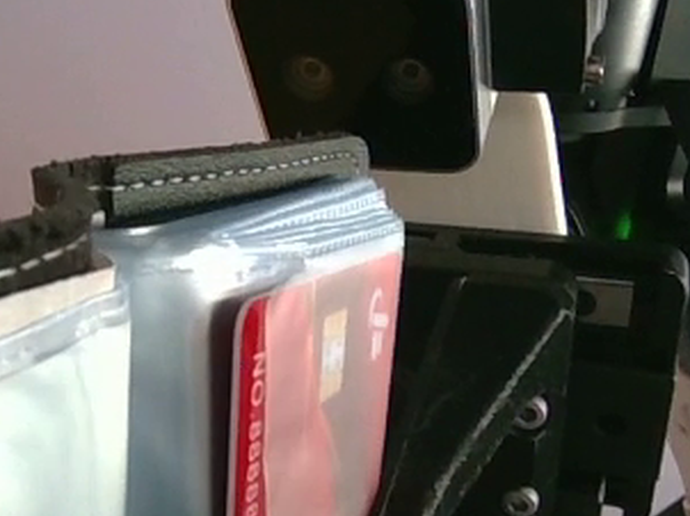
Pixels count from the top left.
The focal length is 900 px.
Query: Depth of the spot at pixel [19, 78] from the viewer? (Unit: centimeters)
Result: approximately 82.0 cm
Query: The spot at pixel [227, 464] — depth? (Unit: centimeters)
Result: approximately 8.8 cm
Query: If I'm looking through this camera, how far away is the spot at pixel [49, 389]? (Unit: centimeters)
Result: approximately 7.0 cm
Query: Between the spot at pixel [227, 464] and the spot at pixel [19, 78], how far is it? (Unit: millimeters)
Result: approximately 806 mm
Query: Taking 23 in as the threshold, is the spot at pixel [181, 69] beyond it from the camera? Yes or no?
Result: yes
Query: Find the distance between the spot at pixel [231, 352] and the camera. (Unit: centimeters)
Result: approximately 8.8 cm
